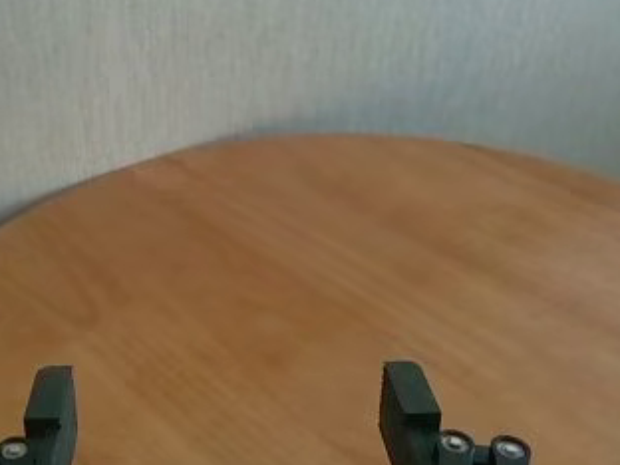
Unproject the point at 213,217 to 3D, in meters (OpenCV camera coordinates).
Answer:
(-0.063, -0.010, 0.506)

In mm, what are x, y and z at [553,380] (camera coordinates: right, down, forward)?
(121, 74, 427)

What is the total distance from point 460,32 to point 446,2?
39mm

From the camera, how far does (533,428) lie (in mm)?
402

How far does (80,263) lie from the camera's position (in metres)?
0.461

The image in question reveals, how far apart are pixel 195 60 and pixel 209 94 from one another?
0.031 metres

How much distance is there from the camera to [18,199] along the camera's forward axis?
502 millimetres

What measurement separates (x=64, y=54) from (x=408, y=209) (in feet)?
0.798

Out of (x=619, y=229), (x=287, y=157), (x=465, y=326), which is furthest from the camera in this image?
(x=287, y=157)

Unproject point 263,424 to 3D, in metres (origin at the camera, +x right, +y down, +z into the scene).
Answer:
(-0.024, 0.093, 0.387)

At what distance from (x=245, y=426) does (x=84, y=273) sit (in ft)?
0.467

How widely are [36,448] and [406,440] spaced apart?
7.3 centimetres

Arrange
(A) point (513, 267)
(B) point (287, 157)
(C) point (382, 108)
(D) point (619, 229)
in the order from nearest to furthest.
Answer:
(A) point (513, 267) < (D) point (619, 229) < (B) point (287, 157) < (C) point (382, 108)

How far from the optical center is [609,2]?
78.4 cm

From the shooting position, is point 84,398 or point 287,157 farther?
point 287,157

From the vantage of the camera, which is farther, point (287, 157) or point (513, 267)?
point (287, 157)

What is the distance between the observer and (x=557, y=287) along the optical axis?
483 millimetres

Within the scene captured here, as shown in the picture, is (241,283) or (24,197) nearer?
(241,283)

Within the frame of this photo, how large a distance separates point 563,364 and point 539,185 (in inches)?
6.30

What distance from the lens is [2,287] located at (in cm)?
43.9

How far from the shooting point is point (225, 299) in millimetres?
451

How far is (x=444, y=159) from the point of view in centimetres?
57.7

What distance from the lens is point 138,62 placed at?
0.500 metres
